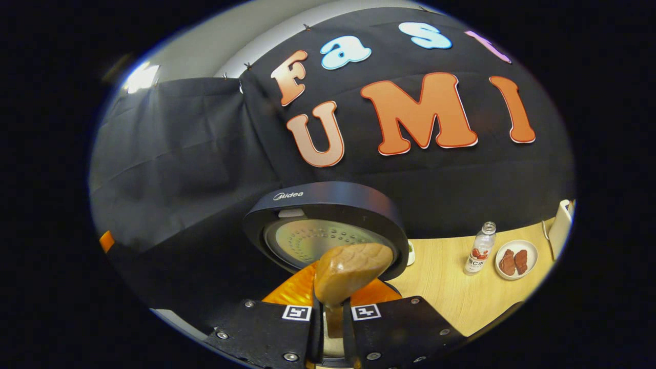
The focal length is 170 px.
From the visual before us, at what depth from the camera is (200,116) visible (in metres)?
0.73

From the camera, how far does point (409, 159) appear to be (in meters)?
0.52

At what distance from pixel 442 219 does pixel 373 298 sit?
0.61m

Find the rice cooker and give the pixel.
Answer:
[328,231]

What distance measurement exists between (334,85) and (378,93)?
18.9cm

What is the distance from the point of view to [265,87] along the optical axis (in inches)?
26.84

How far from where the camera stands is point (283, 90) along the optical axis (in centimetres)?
65.8

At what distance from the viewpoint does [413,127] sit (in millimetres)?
464

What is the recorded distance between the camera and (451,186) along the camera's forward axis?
462 mm

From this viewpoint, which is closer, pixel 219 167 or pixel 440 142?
pixel 440 142

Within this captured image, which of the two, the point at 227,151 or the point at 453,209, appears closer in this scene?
the point at 453,209

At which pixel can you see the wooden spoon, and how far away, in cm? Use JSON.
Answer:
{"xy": [353, 271], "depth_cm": 7.2}

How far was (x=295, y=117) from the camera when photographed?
693mm

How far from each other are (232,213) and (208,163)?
1.341 ft

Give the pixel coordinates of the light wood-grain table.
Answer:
(451, 298)

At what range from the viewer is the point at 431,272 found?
366 millimetres

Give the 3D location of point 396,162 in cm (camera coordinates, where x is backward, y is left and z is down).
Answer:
(-55.0, -24.5, -10.2)

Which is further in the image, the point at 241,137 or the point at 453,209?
the point at 241,137

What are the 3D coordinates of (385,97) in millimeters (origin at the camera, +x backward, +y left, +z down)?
(-465, -197, -353)

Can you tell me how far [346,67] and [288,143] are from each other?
0.50 meters
